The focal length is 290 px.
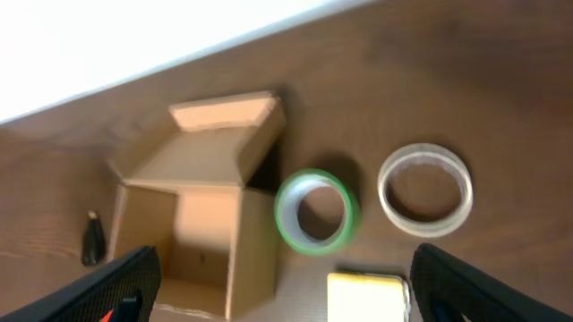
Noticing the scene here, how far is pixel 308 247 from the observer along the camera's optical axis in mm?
322

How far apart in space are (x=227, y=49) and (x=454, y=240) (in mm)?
422

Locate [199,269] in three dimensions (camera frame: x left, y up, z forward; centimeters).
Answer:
(12.4, -16.1, 42.3)

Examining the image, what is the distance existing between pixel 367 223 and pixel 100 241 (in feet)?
1.537

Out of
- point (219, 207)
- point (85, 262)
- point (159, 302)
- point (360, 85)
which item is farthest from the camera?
point (85, 262)

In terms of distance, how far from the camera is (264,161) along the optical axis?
0.411m

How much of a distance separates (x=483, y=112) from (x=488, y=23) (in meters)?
0.104

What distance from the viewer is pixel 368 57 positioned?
1.229ft

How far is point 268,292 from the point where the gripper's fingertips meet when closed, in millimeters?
290

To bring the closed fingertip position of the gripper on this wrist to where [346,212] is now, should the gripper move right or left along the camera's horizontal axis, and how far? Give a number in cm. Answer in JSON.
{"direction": "right", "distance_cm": 6.6}

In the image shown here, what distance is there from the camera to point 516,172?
286 millimetres

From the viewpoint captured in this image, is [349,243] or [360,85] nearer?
[349,243]

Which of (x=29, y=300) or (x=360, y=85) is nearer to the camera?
(x=360, y=85)

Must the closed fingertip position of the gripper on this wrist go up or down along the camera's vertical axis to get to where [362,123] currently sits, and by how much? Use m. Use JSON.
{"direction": "up", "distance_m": 0.080}

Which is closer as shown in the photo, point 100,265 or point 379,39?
point 379,39

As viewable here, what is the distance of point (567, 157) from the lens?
27.2 cm

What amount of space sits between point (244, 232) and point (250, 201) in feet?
0.111

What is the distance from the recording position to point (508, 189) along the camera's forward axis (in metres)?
0.286

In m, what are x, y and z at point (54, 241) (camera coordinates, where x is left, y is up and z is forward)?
(0.469, -0.168, 0.587)

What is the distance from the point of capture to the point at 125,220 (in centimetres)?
38.2

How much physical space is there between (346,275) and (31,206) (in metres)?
0.716

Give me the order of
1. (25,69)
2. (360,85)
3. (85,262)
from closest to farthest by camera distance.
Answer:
(360,85)
(85,262)
(25,69)

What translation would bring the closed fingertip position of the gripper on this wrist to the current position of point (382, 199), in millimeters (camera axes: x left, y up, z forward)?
(-107, -9, 220)

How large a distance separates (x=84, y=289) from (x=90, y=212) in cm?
59.3

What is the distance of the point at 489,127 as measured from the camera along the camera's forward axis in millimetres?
303

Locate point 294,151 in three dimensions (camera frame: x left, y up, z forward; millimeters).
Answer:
(-14, 11, 395)

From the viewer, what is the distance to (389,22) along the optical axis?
372 millimetres
